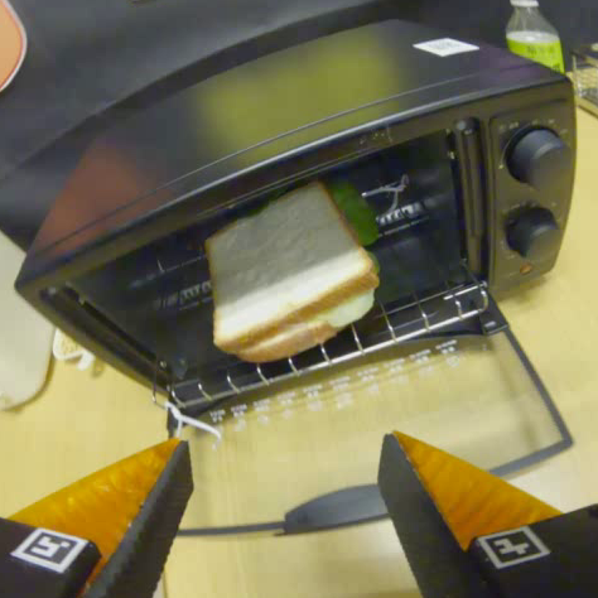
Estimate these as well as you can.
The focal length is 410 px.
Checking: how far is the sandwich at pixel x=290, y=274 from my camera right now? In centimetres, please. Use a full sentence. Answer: The sandwich at pixel x=290, y=274 appears at a camera distance of 24 cm.
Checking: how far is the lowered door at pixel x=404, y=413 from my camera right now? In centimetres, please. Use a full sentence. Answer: The lowered door at pixel x=404, y=413 appears at a camera distance of 27 cm.
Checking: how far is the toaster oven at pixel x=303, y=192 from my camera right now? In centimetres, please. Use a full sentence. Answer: The toaster oven at pixel x=303, y=192 appears at a camera distance of 29 cm.
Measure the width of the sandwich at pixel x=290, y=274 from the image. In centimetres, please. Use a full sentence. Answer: The width of the sandwich at pixel x=290, y=274 is 10 cm.
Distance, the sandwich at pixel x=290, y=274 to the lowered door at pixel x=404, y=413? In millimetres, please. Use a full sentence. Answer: Measured in 3D, the distance from the sandwich at pixel x=290, y=274 to the lowered door at pixel x=404, y=413 is 141 mm.
